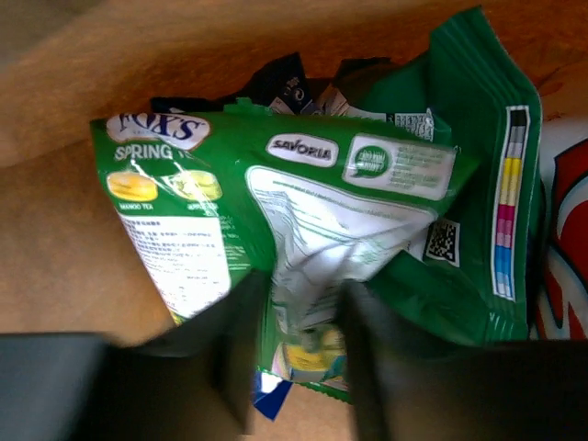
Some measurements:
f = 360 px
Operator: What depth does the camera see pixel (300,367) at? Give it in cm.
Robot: Depth: 14.2 cm.
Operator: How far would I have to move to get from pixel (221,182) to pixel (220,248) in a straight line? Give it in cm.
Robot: About 2.5 cm, straight-line.
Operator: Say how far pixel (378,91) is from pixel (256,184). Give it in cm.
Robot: Best guess: 5.9 cm.
